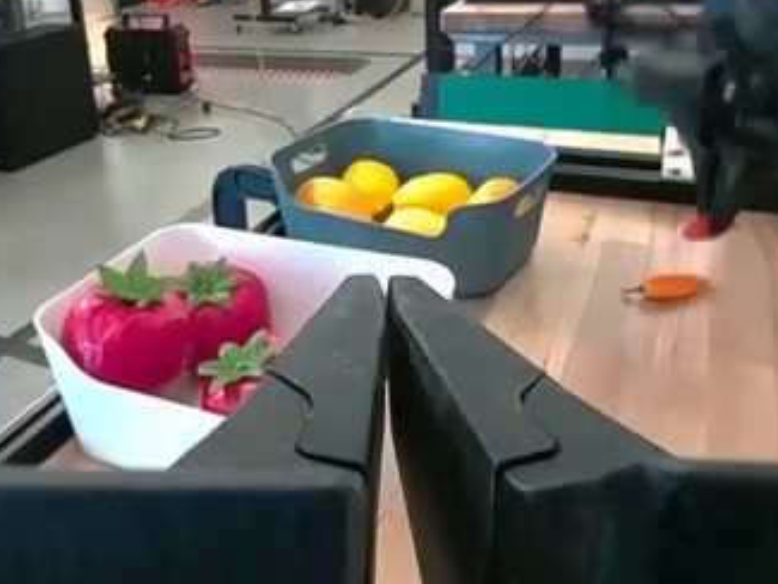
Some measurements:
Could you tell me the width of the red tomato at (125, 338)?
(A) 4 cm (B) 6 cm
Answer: B
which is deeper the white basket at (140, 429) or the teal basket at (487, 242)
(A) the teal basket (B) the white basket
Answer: A
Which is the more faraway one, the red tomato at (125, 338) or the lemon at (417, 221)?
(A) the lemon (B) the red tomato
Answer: A
